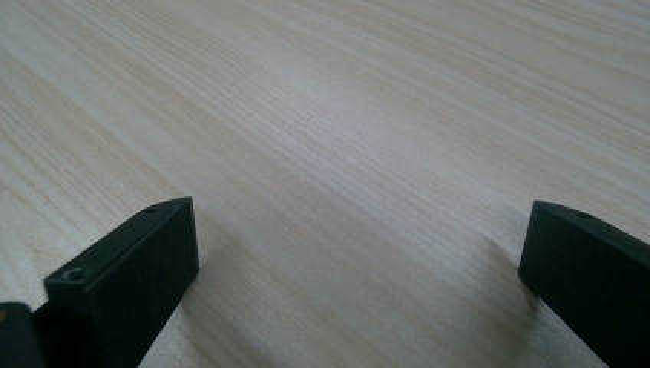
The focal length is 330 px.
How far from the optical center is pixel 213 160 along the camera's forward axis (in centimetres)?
11.3

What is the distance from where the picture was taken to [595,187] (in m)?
0.107

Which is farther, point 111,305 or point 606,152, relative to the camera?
point 606,152

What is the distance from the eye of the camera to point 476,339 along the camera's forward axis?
88mm

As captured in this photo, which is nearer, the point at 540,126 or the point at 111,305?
the point at 111,305

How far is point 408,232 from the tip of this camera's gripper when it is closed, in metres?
0.022

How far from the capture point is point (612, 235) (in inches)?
2.49

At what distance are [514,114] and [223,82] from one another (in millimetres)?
110

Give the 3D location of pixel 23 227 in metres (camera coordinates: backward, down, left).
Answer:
(-0.103, 0.014, 0.093)

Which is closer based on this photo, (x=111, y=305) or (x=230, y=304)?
(x=111, y=305)

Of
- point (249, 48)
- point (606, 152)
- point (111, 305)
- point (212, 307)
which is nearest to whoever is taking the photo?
point (111, 305)

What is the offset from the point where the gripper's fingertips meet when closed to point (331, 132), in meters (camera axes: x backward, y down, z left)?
(-0.005, -0.025, 0.006)

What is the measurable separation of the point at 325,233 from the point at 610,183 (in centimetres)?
9.4

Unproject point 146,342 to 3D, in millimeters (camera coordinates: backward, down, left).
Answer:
(-63, 30, 34)

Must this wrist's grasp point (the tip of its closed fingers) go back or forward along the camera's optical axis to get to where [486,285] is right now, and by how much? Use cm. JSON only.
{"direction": "back", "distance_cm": 1.9}

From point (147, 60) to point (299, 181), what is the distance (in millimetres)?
85

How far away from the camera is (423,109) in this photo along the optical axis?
0.122m

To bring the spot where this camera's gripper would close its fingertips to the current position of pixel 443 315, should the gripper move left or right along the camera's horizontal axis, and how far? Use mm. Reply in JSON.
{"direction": "right", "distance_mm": 24}

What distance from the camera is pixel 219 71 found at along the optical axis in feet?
0.431

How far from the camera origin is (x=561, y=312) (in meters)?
0.071

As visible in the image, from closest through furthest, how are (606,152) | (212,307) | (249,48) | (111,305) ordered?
1. (111,305)
2. (212,307)
3. (606,152)
4. (249,48)

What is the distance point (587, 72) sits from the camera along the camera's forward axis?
0.130 m

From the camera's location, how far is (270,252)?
9.9cm

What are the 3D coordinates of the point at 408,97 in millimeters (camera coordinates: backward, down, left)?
(-125, -32, -32)

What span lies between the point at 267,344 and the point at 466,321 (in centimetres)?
5.4

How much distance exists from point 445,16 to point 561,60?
51 mm

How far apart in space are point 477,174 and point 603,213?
0.039m
